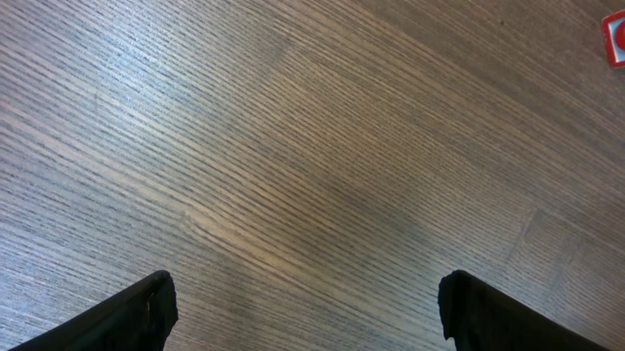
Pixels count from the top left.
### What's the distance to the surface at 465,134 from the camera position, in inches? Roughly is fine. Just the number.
7

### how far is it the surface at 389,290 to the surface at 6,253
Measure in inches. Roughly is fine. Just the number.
7

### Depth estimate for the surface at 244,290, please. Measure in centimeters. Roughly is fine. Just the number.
15

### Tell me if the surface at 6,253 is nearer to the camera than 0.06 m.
no

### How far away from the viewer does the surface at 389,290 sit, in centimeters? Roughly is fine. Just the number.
16

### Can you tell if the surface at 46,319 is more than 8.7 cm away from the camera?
yes

